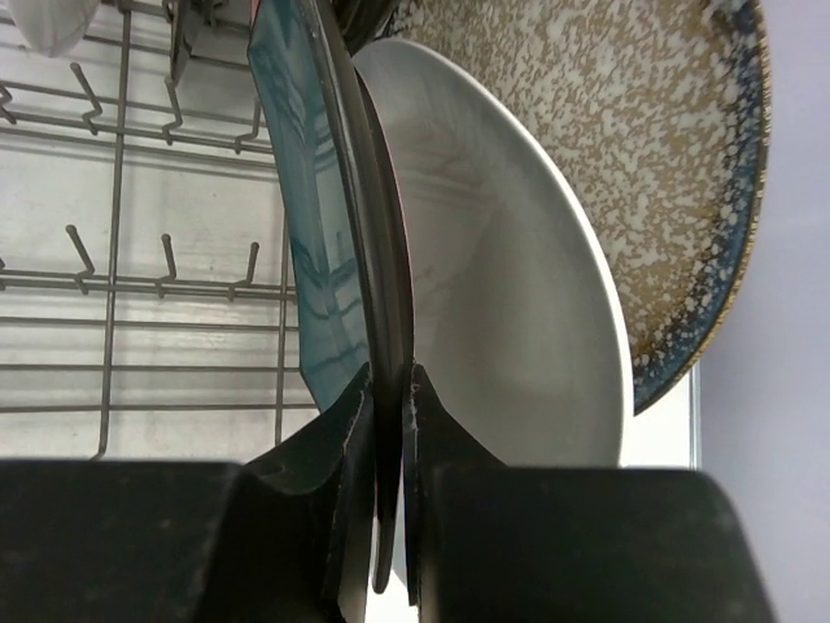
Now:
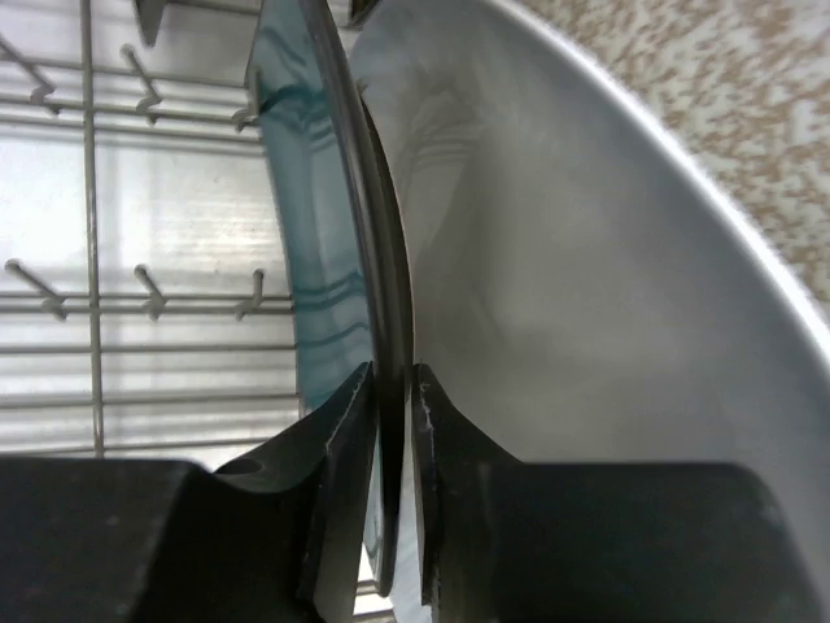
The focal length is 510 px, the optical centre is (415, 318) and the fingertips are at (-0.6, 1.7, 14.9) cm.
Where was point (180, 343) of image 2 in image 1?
[178, 321]
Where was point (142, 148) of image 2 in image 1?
[155, 167]
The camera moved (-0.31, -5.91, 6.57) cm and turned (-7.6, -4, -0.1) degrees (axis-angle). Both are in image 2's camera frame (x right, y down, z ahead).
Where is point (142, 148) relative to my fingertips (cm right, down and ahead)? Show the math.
Match in image 1: (155, 167)
Lens distortion: small
Without the rotation = (155, 167) rotated by (7.6, 4, 0.1) degrees = (187, 96)
Shift in y = 96 − 148 = -52 px
Pixels from centre = 96 − 318 = -222 px
Depth = (focal length × move down − pixels from centre × move ahead) / shift = (510 × (-5.91) − (-222) × 6.57) / (-52) = (-3014.1 − (-1458.54)) / (-52) = -1555.56 / (-52) = 29.9 cm
Right of the camera ≈ -16.3 cm
Down from the camera ≈ -10.1 cm
From the fingertips = (right, down, depth) − fingertips = (-16.3, -10.1, 29.9) − (-0.6, 1.7, 14.9) = (-15.7, -11.8, 15.0) cm
Is that point where the fingertips would close? no
